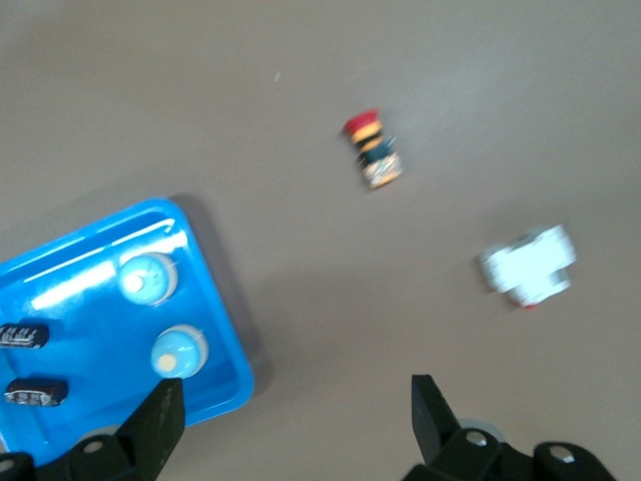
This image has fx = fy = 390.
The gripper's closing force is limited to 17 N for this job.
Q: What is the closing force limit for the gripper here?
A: The gripper's closing force is limited to 17 N.
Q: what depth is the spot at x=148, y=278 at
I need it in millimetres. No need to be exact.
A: 433 millimetres
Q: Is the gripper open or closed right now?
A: It's open.
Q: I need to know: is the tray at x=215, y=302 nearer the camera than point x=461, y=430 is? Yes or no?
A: no
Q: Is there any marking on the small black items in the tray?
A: Yes, they have pale, light-coloured markings along their sides.
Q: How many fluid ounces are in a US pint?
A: 16 US fluid ounces
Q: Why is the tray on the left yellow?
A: It's blue, not yellow.
